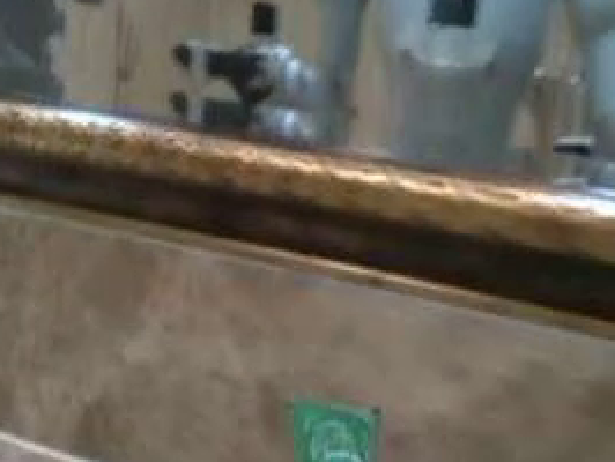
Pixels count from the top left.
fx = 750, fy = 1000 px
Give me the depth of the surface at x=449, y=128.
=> around 124.5 cm
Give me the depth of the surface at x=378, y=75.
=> around 134.3 cm
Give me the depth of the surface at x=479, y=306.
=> around 42.2 cm
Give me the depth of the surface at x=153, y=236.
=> around 48.5 cm
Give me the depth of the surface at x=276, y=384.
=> around 45.9 cm
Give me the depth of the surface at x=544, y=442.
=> around 41.1 cm
